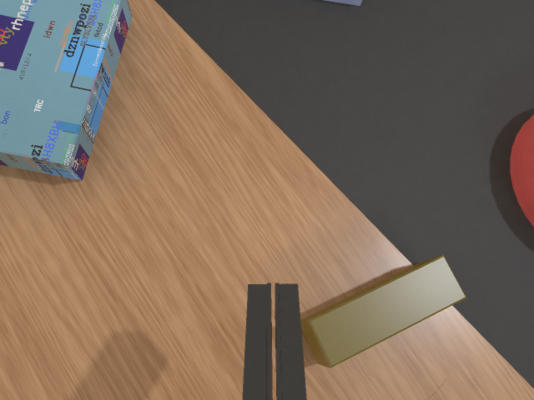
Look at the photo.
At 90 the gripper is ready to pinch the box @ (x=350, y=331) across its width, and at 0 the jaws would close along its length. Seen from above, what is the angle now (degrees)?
24°

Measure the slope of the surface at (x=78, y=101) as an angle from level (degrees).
0°

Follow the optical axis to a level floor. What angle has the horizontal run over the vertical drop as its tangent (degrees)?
17°

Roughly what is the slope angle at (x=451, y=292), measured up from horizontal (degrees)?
0°

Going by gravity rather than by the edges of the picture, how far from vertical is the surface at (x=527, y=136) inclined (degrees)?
0°

